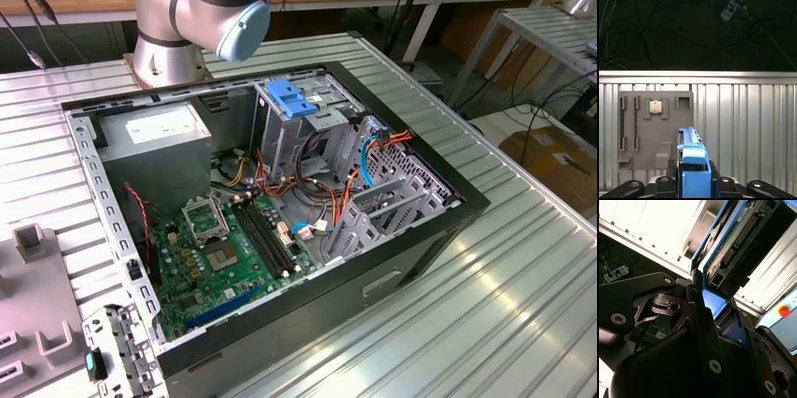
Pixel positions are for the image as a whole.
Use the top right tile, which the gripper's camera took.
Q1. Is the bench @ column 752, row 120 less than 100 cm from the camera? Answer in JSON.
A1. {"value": true}

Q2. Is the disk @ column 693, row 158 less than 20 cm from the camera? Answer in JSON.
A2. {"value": true}

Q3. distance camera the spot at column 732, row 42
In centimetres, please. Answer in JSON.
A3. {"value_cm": 137}

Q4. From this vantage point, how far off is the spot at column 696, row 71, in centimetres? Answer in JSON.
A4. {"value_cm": 49}

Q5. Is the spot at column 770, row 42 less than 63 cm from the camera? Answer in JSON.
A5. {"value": false}

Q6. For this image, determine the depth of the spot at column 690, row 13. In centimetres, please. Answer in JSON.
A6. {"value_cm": 133}

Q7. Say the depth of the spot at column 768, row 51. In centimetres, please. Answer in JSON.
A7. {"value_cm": 141}

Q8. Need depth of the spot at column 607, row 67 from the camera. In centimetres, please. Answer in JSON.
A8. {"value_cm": 126}

